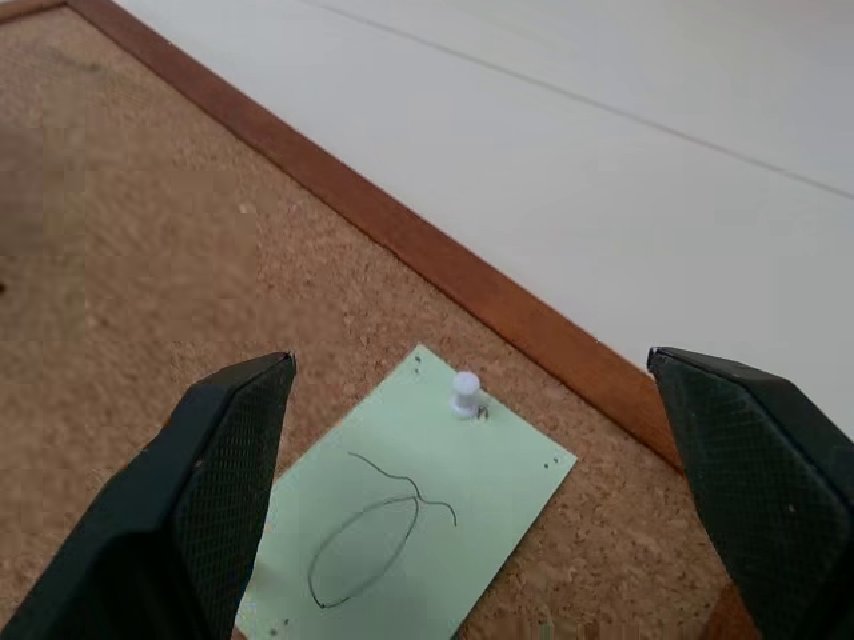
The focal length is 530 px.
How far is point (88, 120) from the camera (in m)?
0.201
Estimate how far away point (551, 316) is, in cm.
15.0
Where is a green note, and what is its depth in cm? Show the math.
Pixel: (395, 520)
Edges: (296, 463), (480, 596)
Size in pixels = √((480 − 296)² + (596 − 463)²) = 227 px
Real size ≈ 5.0 cm
Depth = focal length × real size ÷ size in pixels = 530 × 5.0 ÷ 227 = 11.7 cm
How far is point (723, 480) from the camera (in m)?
0.078
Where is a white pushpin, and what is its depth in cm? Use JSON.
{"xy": [467, 383], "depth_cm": 12.5}
